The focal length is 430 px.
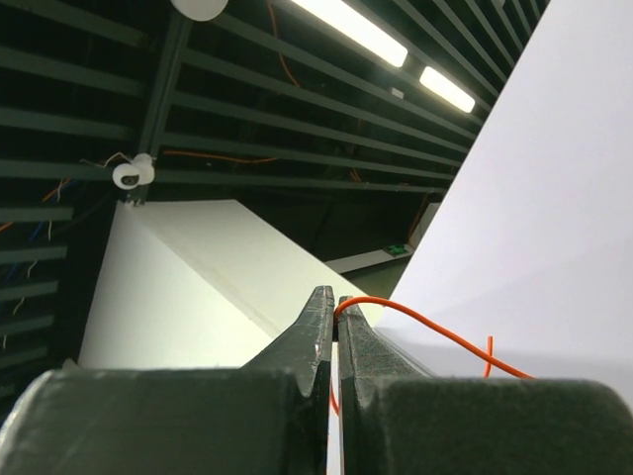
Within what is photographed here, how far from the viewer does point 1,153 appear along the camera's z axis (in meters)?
1.211

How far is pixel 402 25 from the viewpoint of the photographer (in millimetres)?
2298

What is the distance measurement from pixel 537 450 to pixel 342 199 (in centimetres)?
288.2

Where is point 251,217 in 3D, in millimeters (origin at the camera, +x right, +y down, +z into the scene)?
(-277, -87, 1866)

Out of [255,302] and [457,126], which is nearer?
[255,302]

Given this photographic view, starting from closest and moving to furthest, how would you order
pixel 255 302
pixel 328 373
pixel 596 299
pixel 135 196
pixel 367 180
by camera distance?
1. pixel 328 373
2. pixel 596 299
3. pixel 255 302
4. pixel 135 196
5. pixel 367 180

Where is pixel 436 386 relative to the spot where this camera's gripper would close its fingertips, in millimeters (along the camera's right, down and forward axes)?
(2, -8, -116)

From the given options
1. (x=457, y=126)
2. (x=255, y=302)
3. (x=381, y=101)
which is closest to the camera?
(x=255, y=302)

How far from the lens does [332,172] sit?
261.6cm

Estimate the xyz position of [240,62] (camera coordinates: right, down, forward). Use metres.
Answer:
(-0.296, -0.686, 1.699)

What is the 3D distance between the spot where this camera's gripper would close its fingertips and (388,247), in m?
3.787

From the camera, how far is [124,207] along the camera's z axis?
1.496 m

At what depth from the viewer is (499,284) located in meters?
0.711

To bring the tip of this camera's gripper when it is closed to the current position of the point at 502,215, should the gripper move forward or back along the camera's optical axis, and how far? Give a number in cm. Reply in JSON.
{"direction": "forward", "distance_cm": 55.3}

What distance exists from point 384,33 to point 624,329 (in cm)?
195.5

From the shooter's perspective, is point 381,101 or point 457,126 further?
point 457,126

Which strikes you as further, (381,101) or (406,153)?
(406,153)

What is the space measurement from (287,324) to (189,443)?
1.230 m

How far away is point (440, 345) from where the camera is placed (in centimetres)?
76.9

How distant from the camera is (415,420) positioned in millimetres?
32

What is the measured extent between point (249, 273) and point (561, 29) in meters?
1.081

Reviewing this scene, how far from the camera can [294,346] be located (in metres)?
0.090

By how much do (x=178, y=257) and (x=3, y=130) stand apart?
574 millimetres

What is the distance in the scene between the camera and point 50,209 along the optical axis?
1.352m

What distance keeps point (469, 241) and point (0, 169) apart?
3.962 feet

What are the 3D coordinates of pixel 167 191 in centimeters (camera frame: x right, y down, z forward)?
(-57.9, -17.9, 169.9)

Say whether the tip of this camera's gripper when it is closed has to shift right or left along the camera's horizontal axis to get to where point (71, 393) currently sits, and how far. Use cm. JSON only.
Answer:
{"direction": "left", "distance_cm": 2.6}
